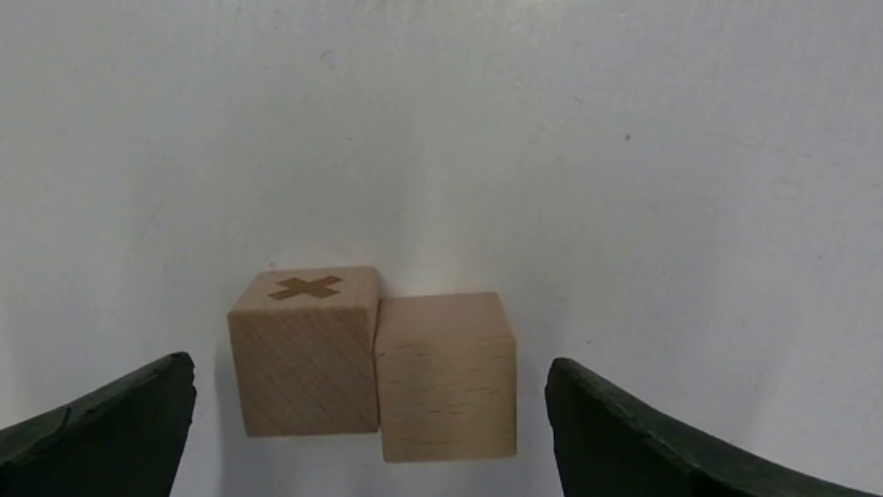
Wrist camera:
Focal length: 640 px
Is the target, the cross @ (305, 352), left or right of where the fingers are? Easy: left.
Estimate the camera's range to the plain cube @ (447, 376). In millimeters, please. 133 millimetres.
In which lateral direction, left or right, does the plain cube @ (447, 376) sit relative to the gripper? For the plain cube @ (447, 376), it's right.
